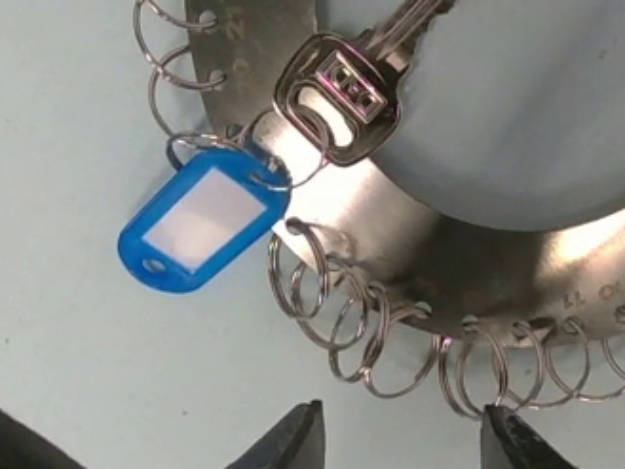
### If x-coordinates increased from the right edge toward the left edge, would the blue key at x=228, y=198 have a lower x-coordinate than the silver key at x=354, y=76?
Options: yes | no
no

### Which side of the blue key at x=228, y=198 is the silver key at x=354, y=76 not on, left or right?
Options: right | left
left

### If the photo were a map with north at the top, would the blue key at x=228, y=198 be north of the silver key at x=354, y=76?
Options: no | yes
no

